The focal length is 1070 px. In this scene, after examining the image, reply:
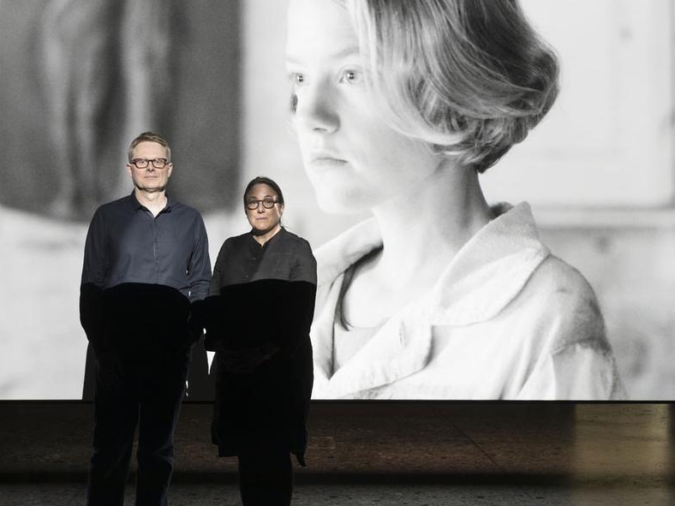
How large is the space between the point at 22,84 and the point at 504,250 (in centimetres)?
289

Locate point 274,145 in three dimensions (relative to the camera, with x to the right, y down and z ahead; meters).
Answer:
(-0.36, -0.62, 6.10)

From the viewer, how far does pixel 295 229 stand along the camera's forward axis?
611 centimetres

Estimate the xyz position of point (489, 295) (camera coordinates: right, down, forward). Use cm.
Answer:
(86, 24, 606)

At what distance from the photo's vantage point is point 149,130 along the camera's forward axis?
6.05 meters

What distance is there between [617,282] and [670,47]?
137 cm

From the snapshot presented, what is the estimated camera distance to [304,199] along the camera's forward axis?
612cm

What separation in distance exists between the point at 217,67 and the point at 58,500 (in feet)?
8.30

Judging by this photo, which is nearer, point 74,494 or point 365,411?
point 74,494

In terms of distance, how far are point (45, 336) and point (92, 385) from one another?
385mm

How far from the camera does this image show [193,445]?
267 inches

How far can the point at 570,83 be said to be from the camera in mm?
6125

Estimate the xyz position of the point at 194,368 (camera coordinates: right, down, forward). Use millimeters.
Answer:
(-828, 671, 6168)

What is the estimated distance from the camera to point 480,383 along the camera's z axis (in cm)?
600

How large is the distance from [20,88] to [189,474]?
2.37m

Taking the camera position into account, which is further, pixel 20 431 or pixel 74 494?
pixel 20 431

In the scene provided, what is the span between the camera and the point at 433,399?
596 centimetres

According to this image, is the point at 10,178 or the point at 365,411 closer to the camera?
the point at 10,178

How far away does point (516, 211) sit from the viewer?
20.0 feet

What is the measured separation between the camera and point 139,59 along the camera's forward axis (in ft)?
19.8

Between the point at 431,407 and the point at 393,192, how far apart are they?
121 inches
